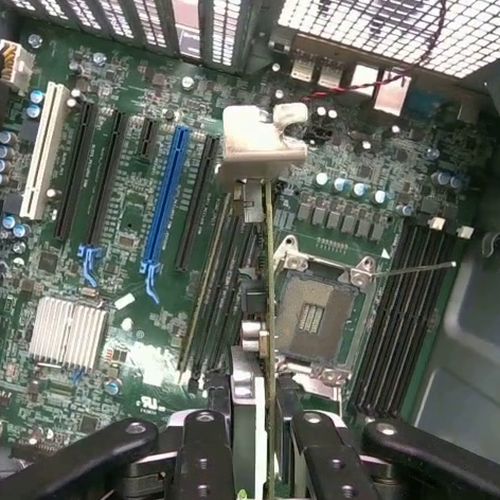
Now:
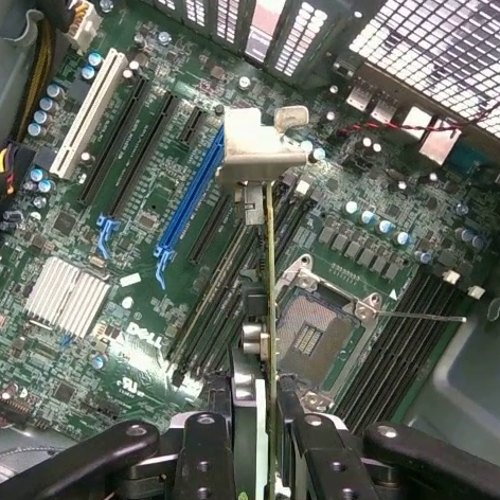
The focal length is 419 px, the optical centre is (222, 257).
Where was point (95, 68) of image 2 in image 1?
[39, 105]
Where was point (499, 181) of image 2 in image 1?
[461, 117]
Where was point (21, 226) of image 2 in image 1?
[7, 274]
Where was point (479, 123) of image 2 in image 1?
[425, 65]
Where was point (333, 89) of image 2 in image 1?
[275, 67]
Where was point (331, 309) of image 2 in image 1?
[326, 283]
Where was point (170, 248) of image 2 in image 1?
[154, 261]
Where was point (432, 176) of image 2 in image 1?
[394, 128]
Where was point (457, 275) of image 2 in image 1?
[442, 221]
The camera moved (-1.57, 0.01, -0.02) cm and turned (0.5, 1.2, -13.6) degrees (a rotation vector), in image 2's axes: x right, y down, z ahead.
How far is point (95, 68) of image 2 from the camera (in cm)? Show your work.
Same point in image 1: (39, 105)
Lens distortion: small
With the camera's turn undone = (39, 105) rotated by (-0.5, -1.2, 13.6) degrees = (70, 68)
Parallax in x = 70 - 95 = -25 px
Pixels from centre = 70 - 222 = -152 px
Depth = (focal length * move right - pixels from centre * move ahead) / parallax = (419 * (-1.57) - (-152) * (-0.02)) / (-25) = (-657.83 - 3.04) / (-25) = -660.87 / (-25) = 26.4 cm
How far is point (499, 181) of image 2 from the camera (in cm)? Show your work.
Same point in image 1: (461, 117)
Lens distortion: small
With the camera's turn undone = (461, 117) rotated by (-0.5, -1.2, 13.6) degrees = (474, 181)
Parallax in x = 474 - 499 = -25 px
Pixels from centre = 474 - 222 = 252 px
Depth = (focal length * move right - pixels from centre * move ahead) / parallax = (419 * (-1.57) - 252 * (-0.02)) / (-25) = (-657.83 - (-5.04)) / (-25) = -652.79 / (-25) = 26.1 cm
